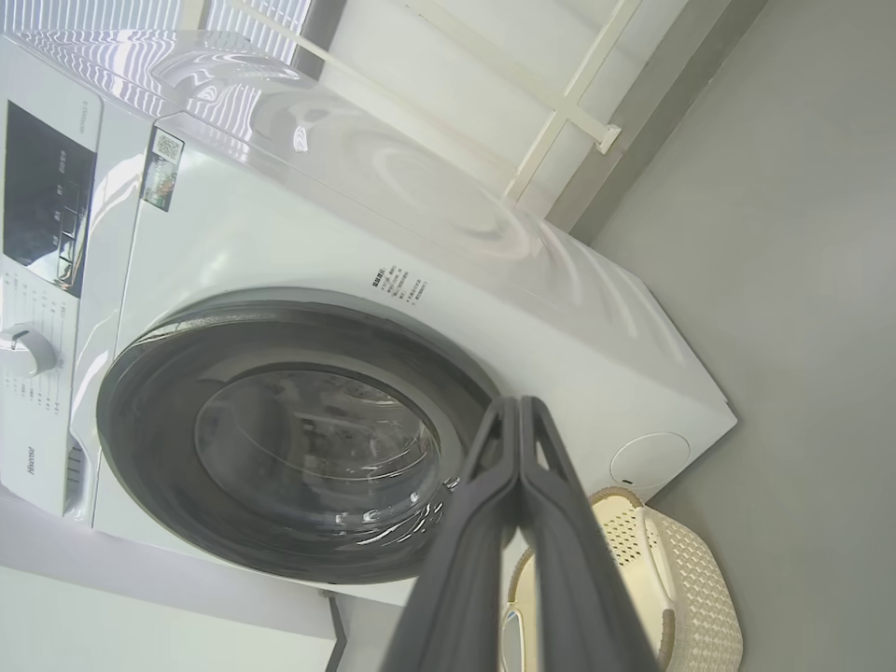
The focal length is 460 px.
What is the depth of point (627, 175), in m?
1.189
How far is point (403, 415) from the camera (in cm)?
55.4
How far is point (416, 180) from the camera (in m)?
0.621
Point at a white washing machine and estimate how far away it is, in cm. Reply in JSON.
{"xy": [279, 300], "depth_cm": 43.6}
